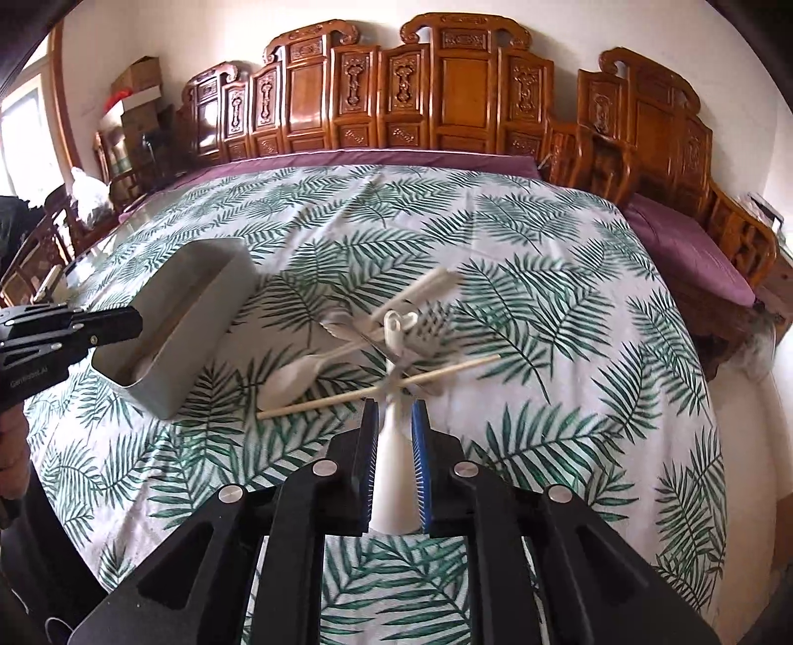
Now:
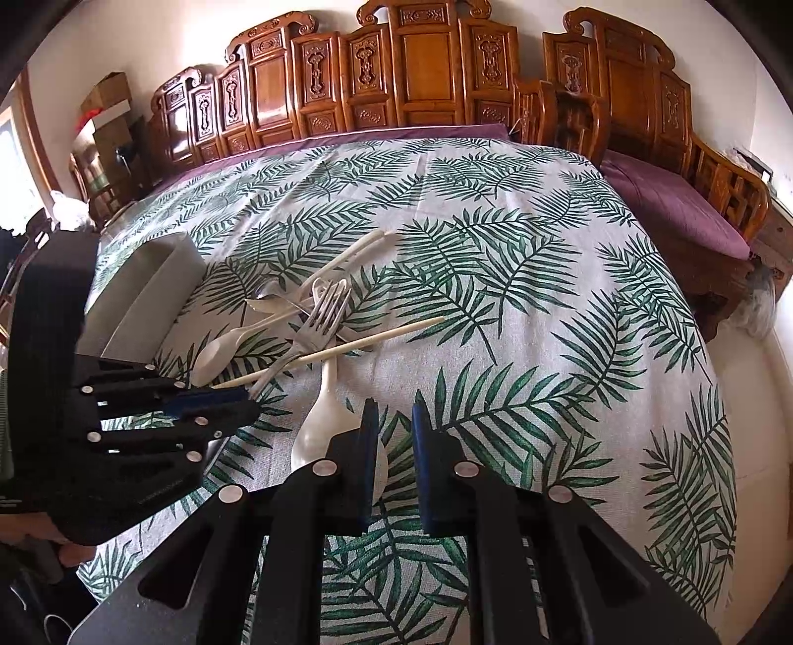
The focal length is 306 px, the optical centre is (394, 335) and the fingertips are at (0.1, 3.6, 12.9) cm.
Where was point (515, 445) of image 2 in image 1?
[564, 471]
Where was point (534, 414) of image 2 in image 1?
[578, 446]
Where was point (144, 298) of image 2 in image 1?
[201, 304]
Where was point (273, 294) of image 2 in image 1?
[346, 321]
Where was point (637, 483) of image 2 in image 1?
[651, 503]
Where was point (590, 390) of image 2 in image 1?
[619, 428]
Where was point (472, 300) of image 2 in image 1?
[528, 345]
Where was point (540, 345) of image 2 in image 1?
[583, 388]
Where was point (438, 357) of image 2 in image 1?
[503, 394]
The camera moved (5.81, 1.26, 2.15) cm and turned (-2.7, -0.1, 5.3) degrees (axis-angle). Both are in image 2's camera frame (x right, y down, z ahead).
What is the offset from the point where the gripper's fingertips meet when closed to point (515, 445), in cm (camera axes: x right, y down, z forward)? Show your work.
In image 1: (564, 471)
Lens distortion: too large to triangulate
Estimated depth ≈ 15.6 cm
Right of the camera ≈ 6.8 cm
Down from the camera ≈ 6.2 cm
From the fingertips = (right, down, depth) - fingertips = (6.8, 6.2, 15.6) - (0.1, 3.6, 12.9) = (6.7, 2.6, 2.7) cm
Between the fingers? no
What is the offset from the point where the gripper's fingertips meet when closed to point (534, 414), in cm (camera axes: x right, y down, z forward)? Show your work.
In image 1: (578, 446)
Lens distortion: too large to triangulate
Estimated depth ≈ 16.6 cm
Right of the camera ≈ 8.4 cm
Down from the camera ≈ 4.7 cm
From the fingertips = (right, down, depth) - fingertips = (8.4, 4.7, 16.6) - (0.1, 3.6, 12.9) = (8.3, 1.1, 3.7) cm
Between the fingers? no
